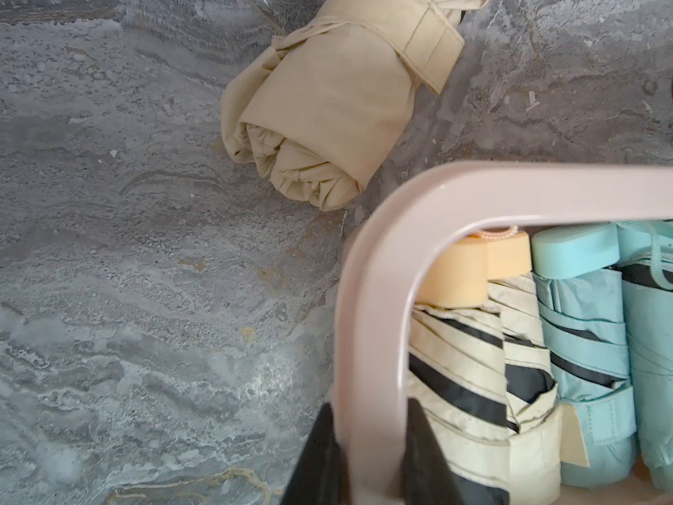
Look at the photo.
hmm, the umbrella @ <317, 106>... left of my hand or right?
Left.
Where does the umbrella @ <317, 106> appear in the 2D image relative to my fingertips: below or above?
Above.
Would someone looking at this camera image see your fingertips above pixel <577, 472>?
Yes.
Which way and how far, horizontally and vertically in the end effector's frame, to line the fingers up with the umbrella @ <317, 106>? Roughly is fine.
2 cm left / 6 cm up.
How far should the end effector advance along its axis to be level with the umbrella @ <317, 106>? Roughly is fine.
9 cm.
